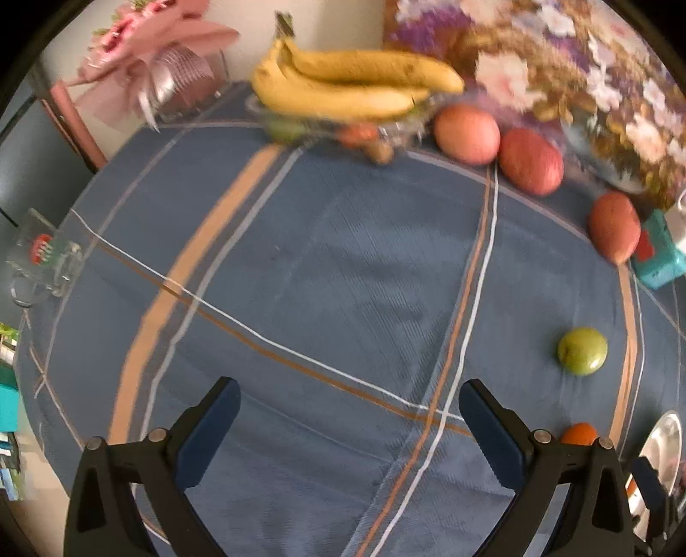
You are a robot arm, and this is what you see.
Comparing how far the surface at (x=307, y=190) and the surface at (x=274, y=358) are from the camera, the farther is the surface at (x=307, y=190).
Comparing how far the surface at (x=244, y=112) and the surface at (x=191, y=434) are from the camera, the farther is the surface at (x=244, y=112).
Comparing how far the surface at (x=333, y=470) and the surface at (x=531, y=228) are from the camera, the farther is the surface at (x=531, y=228).
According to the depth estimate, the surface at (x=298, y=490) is 13.7cm from the camera.
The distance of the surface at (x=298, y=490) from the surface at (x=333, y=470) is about 2.9cm.
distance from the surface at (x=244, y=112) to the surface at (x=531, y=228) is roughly 39.5cm
